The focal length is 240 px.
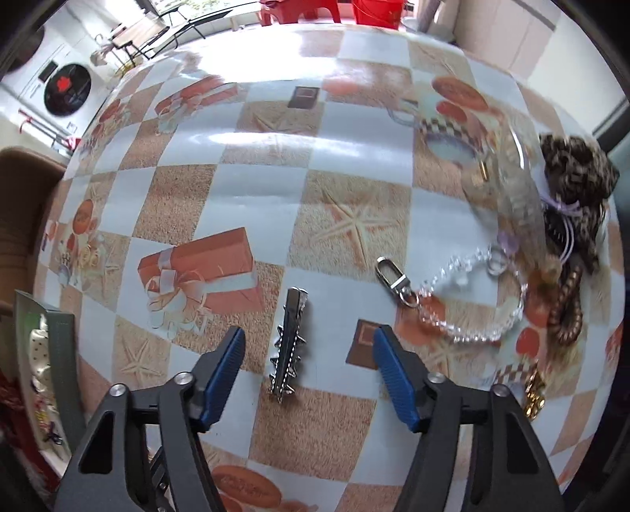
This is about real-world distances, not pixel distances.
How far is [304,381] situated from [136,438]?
0.302 feet

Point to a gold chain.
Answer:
(534, 394)

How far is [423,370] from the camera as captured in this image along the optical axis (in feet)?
0.256

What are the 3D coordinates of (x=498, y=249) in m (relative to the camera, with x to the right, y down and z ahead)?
(0.122, -0.013, 0.120)

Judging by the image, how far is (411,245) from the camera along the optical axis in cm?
12.9

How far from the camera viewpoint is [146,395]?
0.063m

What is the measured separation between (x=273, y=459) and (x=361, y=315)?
0.107 m

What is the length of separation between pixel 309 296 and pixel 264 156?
9.8 centimetres

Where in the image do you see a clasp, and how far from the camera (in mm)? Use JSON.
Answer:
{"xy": [393, 277], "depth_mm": 126}

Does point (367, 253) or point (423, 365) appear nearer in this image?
point (423, 365)

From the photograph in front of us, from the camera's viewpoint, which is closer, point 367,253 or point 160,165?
point 367,253

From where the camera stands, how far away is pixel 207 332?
13.5cm

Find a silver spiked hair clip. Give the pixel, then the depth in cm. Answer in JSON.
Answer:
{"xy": [289, 344], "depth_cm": 12.1}

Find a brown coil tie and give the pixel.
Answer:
(567,311)

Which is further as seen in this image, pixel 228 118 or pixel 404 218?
pixel 228 118

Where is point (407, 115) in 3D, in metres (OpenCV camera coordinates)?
(0.072, -0.111, 0.140)

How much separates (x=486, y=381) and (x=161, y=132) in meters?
0.326

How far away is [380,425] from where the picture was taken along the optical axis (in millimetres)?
113

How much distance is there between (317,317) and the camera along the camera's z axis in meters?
0.129

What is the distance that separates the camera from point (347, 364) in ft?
0.401

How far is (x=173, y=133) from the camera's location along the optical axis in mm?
168

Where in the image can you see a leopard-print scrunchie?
[575,177]
